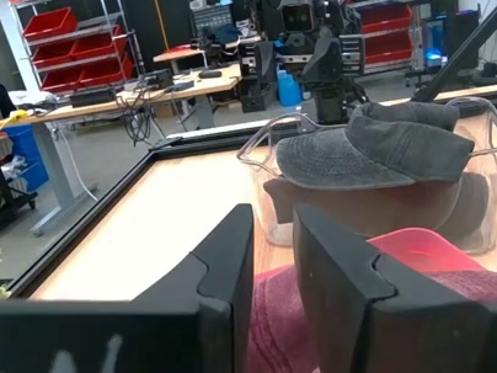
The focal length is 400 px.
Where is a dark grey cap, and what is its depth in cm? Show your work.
Location: (375, 153)
Edges: (276, 155), (468, 139)
Size in pixels = sqrt((468 - 276)**2 + (155 - 139)**2) = 193 px
Real size ~ 17.6 cm
Depth = focal length * real size / size in pixels = 400 * 17.6 / 193 = 36.5 cm
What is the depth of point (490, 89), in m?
0.75
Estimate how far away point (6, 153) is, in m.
3.12
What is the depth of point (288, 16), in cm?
56.7
